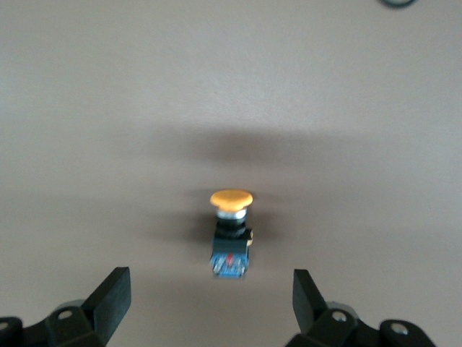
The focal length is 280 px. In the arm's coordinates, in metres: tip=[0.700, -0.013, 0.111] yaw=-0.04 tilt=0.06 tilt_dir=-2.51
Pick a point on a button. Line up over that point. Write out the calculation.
Button: at (231, 234)
Going straight down, the gripper lands at: (225, 222)
Offset right in the picture ≈ 0.005 m
Offset up in the picture ≈ -0.011 m
Picture right, in the arm's axes = (cos(yaw), sin(yaw)) = (cos(-0.04), sin(-0.04)) = (0.999, -0.040)
Picture up, in the arm's axes = (-sin(yaw), cos(yaw)) = (0.040, 0.999)
Move = offset right · picture right + offset up · picture up = 0.005 · (0.999, -0.040) + (-0.011) · (0.040, 0.999) = (0.005, -0.011) m
New position = tip + move = (0.700, -0.013) + (0.005, -0.011) = (0.705, -0.024) m
Length of the move = √(0.005² + (-0.011)²) = 0.012 m
Lined up before the move (within 0.02 m)? 0.012 < 0.02, so yes
